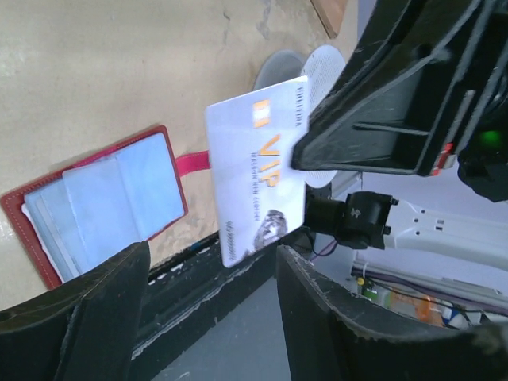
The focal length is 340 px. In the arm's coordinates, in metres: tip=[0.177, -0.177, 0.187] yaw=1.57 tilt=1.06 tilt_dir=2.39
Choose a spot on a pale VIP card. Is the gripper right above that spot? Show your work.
Pale VIP card: at (255, 122)
Where the gripper would land: (42, 202)
Offset right in the image ≈ 0.010 m
Offset up in the image ≈ 0.055 m
Image right, in the arm's axes = (cos(yaw), sin(yaw)) = (cos(1.57), sin(1.57)) = (0.001, 1.000)
Image up, in the arm's axes = (-sin(yaw), cos(yaw)) = (-1.000, 0.001)
Move = offset right × image right + offset up × image up = 0.010 × (0.001, 1.000) + 0.055 × (-1.000, 0.001) = (-0.055, 0.010) m
Goal = tip + move = (0.177, -0.177) + (-0.055, 0.010) = (0.122, -0.167) m
Length of the move = √((-0.055)² + 0.010²) = 0.056 m
Lined up (within 0.02 m)? 0.056 ≥ 0.02, so no
